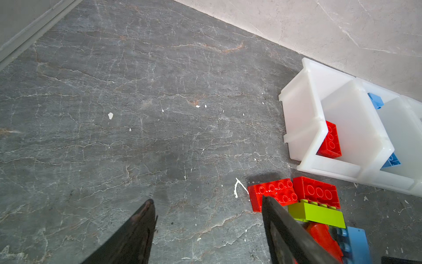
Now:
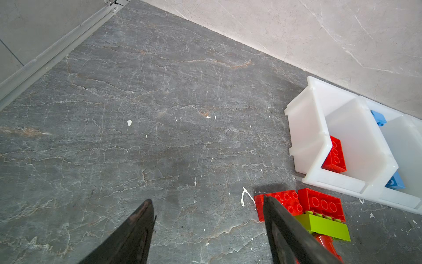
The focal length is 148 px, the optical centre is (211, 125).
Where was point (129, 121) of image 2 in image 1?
[110, 113]
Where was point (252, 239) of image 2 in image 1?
[246, 230]
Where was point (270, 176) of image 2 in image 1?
[264, 165]
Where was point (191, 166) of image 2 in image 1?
[180, 160]
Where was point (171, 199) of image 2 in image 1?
[159, 195]
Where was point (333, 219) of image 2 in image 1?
[328, 207]
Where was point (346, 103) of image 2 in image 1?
[343, 85]
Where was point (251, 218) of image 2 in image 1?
[245, 209]
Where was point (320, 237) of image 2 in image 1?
[315, 225]
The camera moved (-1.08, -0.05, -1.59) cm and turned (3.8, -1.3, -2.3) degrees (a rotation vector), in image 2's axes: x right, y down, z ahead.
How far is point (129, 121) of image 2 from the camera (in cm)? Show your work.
In image 1: (110, 113)
Lens distortion: small
With the camera's turn undone = (110, 113) rotated by (-3.8, 1.3, 2.3) degrees = (116, 119)
Parallax in x = 116 - 129 = -13 px
Pixels from centre = 116 - 211 = -95 px
Depth = (focal length * move right - pixels from centre * move ahead) / parallax = (148 * (-1.08) - (-95) * (-1.59)) / (-13) = (-159.84 - 151.05) / (-13) = -310.89 / (-13) = 23.9 cm
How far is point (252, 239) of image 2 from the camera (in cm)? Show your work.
In image 1: (246, 230)
Lens distortion: small, but non-square pixels can throw off triangulation
Depth by eye ~ 20.0 cm
